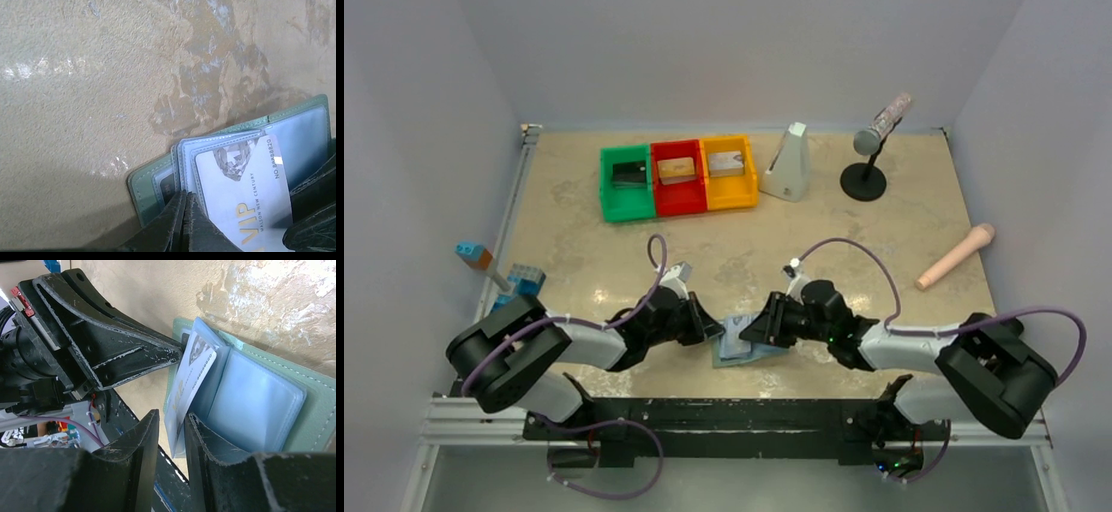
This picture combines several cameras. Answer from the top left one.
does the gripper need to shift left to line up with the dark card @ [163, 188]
yes
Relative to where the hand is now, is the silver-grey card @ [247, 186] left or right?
Right.
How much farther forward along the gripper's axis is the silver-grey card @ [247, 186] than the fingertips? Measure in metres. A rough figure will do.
Around 0.01 m to go.
